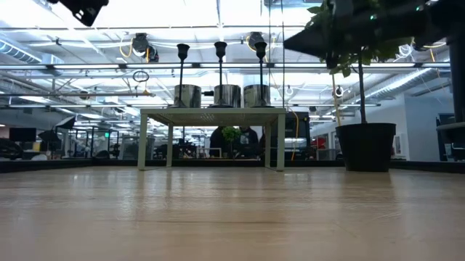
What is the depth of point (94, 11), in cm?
45.1
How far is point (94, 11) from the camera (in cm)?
45.1
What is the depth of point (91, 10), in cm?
44.7
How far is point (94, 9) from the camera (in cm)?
45.2
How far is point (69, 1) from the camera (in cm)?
37.4
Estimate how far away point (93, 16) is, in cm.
45.3
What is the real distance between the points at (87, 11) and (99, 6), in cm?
2.5
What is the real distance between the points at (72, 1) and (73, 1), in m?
0.001
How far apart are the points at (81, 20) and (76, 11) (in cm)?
1.5
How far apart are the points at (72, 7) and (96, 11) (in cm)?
6.8
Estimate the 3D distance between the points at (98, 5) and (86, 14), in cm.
3.0
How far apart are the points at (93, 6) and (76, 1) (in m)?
0.092
